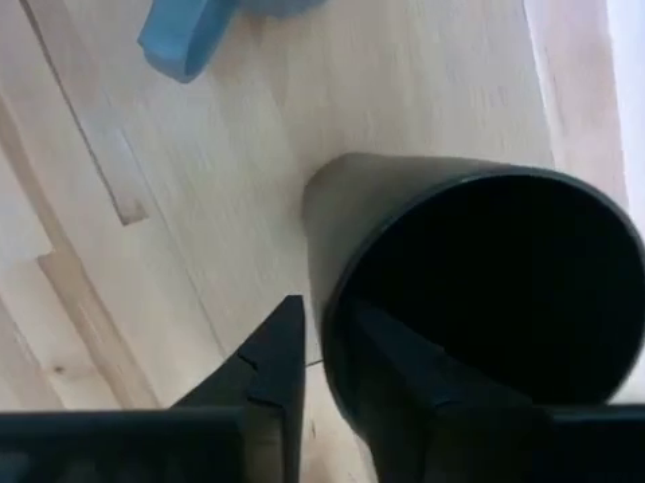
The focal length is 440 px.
### What distance separates point (x=92, y=311) from the camera?
263 mm, roughly.

### Give the depth of point (x=26, y=368) relative to the camera.
The camera is 266 mm from point (x=26, y=368).

### Tell me the depth offset from point (x=274, y=319) to point (x=296, y=24).
Depth difference is 108 mm.

### Hey, which is nearer the camera, point (x=337, y=388) or point (x=16, y=102)?
Point (x=337, y=388), it seems.

### Give me the range from the camera to point (x=206, y=274).
I'd estimate 220 mm.

### Work out how far point (x=296, y=24) is from point (x=26, y=368).
About 262 mm.

